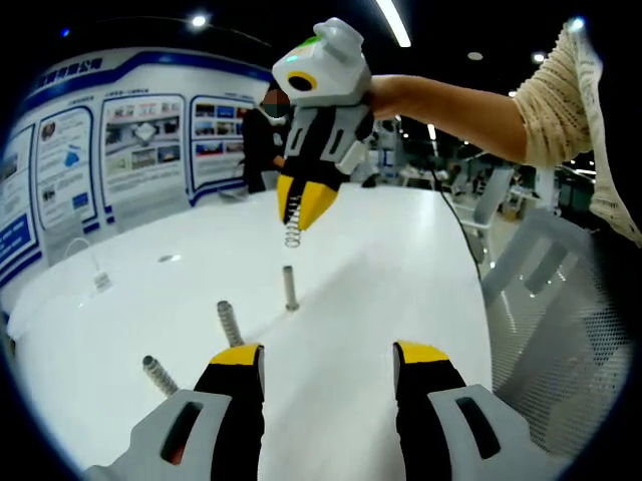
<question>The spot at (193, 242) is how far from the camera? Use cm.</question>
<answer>48.4</answer>
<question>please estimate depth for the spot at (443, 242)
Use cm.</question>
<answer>45.8</answer>
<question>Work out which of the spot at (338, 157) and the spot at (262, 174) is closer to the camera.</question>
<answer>spot at (338, 157)</answer>
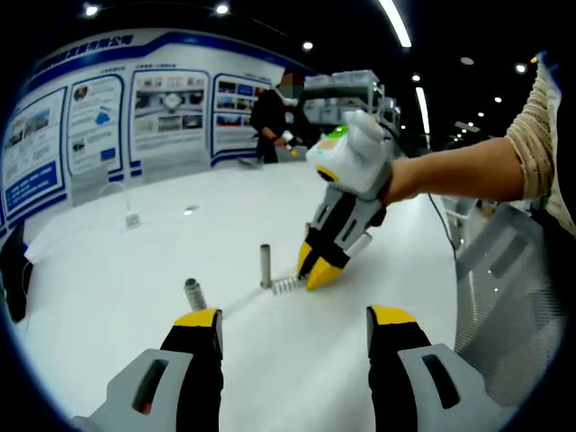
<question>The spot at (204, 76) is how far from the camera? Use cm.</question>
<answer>158.8</answer>
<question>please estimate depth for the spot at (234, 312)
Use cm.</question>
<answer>18.4</answer>
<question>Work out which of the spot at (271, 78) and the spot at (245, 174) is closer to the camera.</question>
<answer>spot at (245, 174)</answer>
